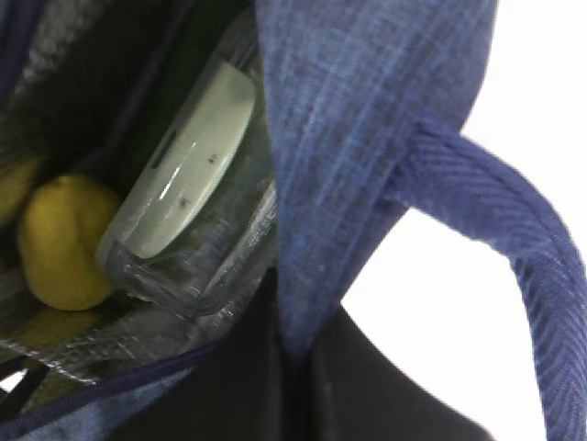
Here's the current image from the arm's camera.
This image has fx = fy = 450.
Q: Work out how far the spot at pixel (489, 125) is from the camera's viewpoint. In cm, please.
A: approx. 31.0 cm
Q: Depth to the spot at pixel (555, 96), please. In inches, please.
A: approx. 12.2 in
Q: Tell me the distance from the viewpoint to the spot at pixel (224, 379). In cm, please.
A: approx. 7.0 cm
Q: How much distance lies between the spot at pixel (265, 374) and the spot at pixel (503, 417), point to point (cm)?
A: approx. 33.4 cm
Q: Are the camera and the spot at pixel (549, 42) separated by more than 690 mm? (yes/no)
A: no
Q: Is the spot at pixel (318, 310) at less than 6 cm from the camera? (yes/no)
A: no
